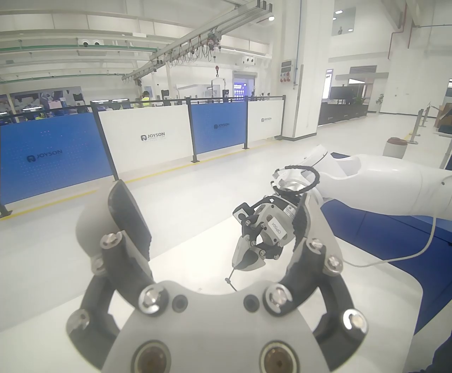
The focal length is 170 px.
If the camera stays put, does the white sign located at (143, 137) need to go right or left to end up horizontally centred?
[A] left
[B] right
B
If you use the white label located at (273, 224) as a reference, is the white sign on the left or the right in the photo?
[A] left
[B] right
A
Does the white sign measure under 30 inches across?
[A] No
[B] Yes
A
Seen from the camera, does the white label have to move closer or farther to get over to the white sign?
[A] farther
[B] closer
A
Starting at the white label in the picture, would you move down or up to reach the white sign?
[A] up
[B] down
A
